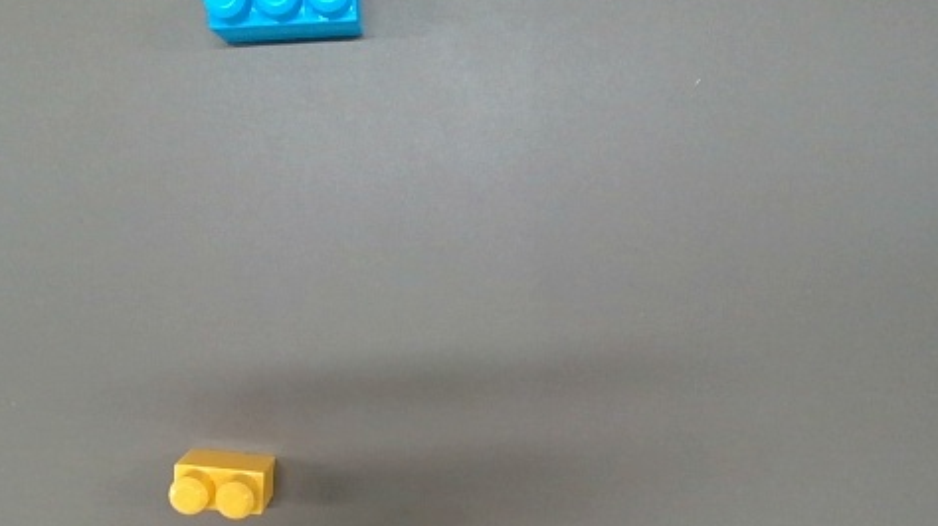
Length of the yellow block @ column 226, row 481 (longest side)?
About 6.5 centimetres

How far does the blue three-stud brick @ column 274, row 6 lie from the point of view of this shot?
About 46.0 centimetres

